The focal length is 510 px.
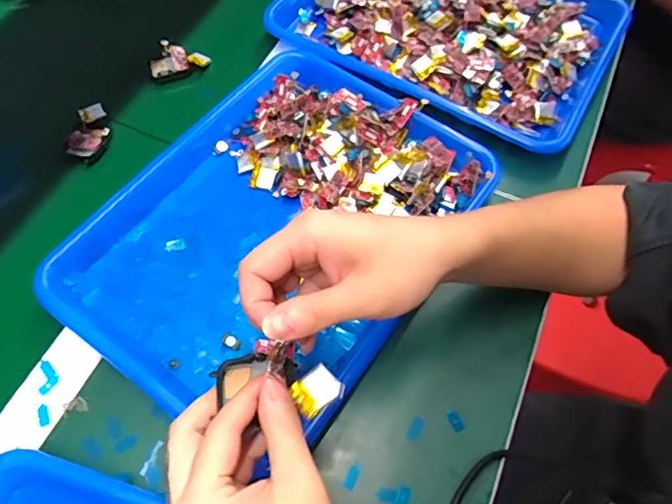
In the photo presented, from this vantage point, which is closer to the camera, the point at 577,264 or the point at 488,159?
the point at 577,264

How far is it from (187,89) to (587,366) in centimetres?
60.7

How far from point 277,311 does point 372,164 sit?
0.20 meters

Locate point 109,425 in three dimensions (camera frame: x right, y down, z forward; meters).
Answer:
(-0.163, 0.125, 0.370)

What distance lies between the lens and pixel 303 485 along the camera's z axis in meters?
0.25

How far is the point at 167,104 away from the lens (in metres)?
0.52

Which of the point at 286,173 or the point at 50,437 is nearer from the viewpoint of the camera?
the point at 50,437

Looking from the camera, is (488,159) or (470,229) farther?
(488,159)

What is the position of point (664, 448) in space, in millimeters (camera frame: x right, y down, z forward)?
(228, 137, 357)

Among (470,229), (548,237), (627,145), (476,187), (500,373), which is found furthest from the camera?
(627,145)

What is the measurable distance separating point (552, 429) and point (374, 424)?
226 mm

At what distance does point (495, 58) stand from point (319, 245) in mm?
335

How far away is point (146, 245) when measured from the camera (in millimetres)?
430

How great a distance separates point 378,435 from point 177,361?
15.9cm

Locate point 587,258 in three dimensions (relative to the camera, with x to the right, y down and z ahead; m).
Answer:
(0.183, 0.005, 0.373)

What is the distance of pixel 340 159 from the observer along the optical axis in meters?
0.44

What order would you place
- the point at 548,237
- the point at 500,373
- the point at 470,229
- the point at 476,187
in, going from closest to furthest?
1. the point at 470,229
2. the point at 548,237
3. the point at 500,373
4. the point at 476,187

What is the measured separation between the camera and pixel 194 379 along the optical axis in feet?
1.25

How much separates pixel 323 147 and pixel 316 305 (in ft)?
0.72

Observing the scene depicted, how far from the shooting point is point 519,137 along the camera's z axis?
464 mm

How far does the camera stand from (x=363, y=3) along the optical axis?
21.70 inches

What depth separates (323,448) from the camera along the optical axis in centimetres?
36.7

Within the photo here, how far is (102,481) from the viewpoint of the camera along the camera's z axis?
0.33 m
